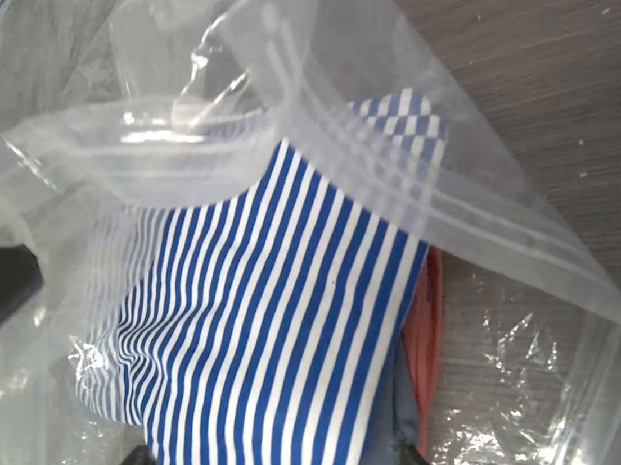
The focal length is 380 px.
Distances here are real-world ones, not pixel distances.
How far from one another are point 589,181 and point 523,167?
0.026 meters

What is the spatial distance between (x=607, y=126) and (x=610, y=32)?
0.132ft

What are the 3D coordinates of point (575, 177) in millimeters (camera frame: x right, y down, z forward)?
(118, -23, 178)

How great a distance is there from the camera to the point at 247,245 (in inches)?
7.87

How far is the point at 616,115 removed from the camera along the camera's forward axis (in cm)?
17.4

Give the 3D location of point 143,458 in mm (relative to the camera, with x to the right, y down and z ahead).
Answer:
(-36, 46, 78)

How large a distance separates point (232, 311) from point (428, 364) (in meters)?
0.100

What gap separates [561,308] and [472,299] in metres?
0.036

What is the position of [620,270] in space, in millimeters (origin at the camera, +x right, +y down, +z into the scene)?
(129, 15, 165)

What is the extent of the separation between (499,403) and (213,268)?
0.155 m

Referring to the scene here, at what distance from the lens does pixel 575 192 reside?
177mm

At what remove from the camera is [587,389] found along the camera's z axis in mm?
164

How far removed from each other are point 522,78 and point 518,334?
0.116 m

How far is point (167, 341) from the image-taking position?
0.212 metres

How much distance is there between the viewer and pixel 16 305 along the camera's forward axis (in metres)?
0.134

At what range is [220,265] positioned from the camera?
205mm

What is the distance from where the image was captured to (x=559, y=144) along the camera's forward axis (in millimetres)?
183

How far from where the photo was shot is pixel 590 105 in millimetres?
179
